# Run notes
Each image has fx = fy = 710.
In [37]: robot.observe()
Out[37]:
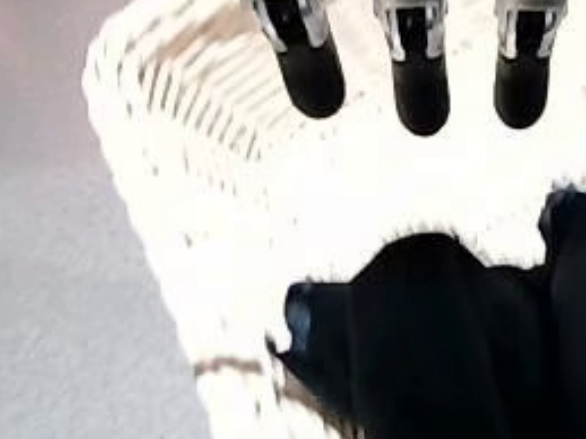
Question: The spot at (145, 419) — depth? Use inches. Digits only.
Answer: 27.5

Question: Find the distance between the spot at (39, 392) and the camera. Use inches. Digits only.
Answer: 29.1

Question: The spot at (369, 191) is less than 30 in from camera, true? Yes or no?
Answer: yes

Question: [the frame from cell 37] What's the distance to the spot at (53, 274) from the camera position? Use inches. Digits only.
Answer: 33.3

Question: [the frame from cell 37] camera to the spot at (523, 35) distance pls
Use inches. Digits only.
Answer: 6.2

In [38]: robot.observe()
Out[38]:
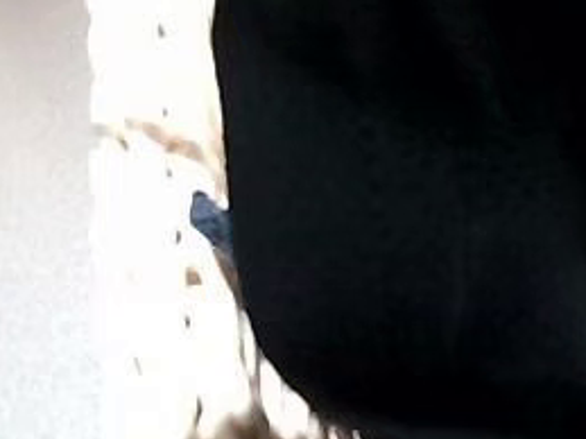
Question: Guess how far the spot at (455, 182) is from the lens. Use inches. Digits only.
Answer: 2.9

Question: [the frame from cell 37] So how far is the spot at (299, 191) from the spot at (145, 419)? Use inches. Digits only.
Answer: 18.2

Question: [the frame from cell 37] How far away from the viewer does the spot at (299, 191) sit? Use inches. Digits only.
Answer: 12.1

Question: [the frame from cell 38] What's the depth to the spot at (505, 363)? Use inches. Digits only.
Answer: 2.9

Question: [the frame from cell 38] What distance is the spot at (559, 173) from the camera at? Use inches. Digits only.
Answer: 2.9

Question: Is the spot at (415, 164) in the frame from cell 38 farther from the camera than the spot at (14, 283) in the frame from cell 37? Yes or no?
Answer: no

